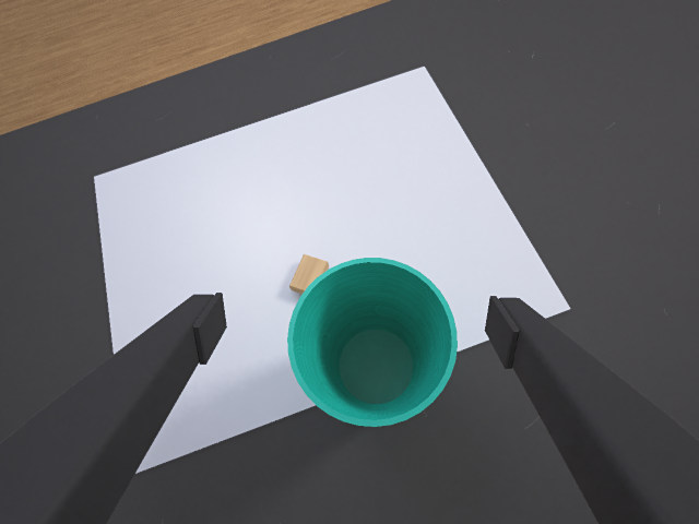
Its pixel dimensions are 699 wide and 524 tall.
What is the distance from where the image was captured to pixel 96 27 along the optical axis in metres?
1.84

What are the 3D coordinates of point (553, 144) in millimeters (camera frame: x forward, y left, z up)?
(386, -195, 112)

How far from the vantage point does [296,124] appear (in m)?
0.42

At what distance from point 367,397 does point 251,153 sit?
0.865ft

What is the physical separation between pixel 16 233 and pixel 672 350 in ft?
1.94

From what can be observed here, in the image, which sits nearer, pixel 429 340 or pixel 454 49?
pixel 429 340

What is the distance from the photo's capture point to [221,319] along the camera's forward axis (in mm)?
144

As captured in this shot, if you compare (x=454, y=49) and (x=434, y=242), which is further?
(x=454, y=49)

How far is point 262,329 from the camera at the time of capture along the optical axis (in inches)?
13.33

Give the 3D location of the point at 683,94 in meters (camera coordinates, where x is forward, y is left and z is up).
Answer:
(0.396, -0.328, 0.165)

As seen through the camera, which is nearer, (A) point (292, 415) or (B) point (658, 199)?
(A) point (292, 415)

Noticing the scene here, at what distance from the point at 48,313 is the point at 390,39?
1.465 ft

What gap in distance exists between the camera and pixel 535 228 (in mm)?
354

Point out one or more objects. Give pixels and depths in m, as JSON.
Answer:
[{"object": "block", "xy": [307, 273], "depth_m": 0.341}, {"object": "cup", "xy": [372, 342], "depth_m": 0.323}]

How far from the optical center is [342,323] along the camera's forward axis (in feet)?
0.96

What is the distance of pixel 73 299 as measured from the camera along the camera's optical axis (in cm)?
36.6

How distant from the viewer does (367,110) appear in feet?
1.38

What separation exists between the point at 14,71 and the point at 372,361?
7.474 feet
